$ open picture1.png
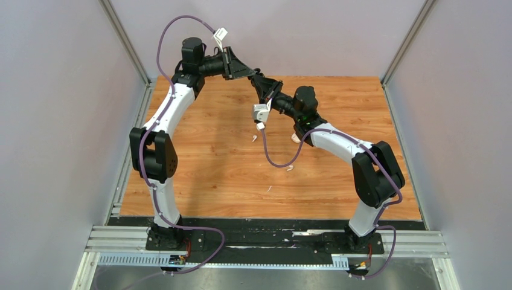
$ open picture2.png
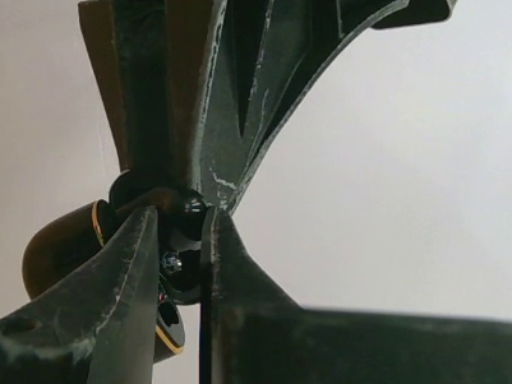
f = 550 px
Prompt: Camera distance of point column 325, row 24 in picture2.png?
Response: 18.4 cm

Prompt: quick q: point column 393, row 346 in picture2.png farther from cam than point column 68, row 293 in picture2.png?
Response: nope

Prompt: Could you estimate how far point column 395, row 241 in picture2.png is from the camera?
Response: 50.2 cm

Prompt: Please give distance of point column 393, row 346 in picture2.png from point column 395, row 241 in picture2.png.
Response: 48.2 cm

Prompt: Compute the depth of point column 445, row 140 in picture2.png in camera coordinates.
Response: 51.8 cm

